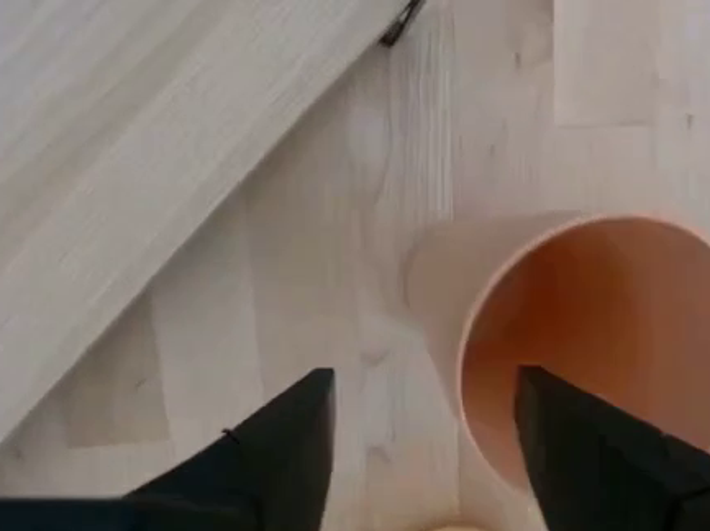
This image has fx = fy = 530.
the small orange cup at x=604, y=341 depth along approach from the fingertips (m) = 0.07
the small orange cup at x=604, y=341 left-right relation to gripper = right
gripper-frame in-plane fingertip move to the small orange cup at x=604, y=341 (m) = right: 0.07 and down: 0.02
